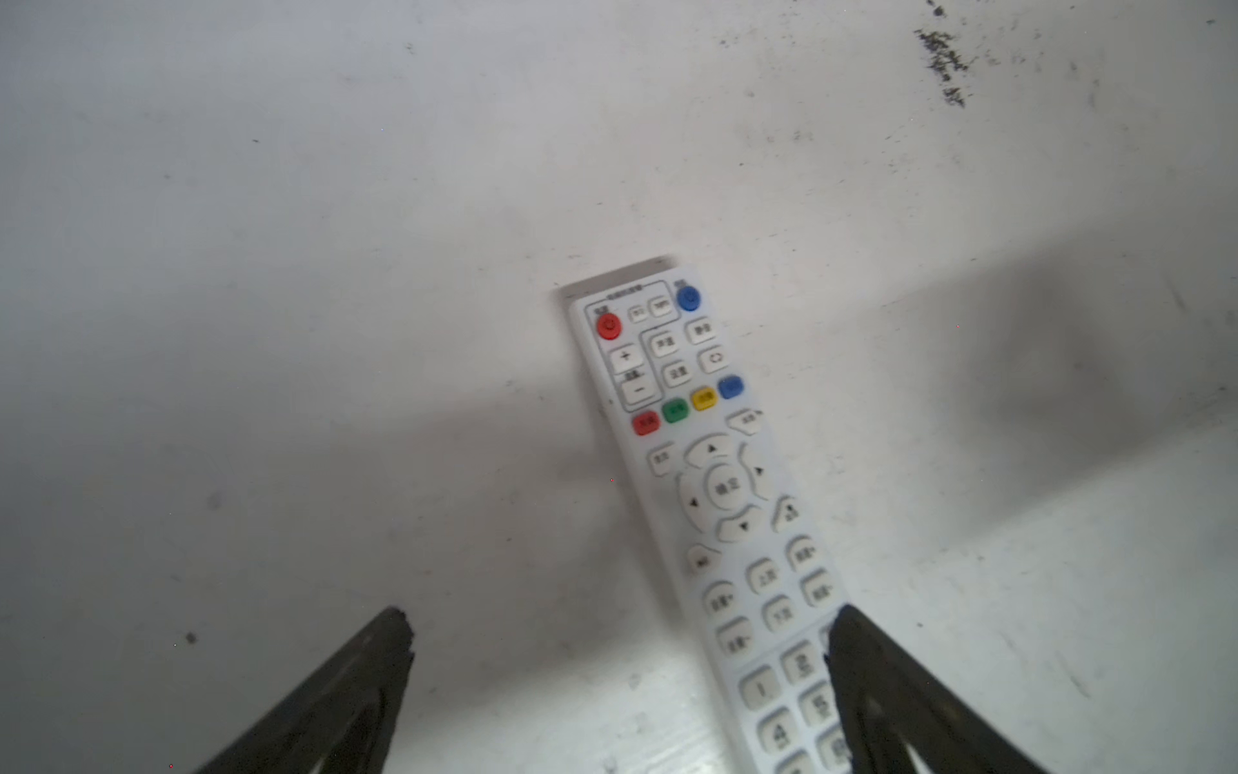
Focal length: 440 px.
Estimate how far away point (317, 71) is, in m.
0.169
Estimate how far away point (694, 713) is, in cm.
13.6
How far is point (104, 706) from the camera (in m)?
0.114
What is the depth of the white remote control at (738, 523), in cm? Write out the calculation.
Actual size: about 4.8 cm
Opposite edges: (661, 554), (800, 500)
Size in pixels = sqrt((800 - 661)^2 + (554 - 500)^2) = 149 px
Depth = focal length * actual size / size in pixels = 440 * 4.8 / 149 = 14.2 cm
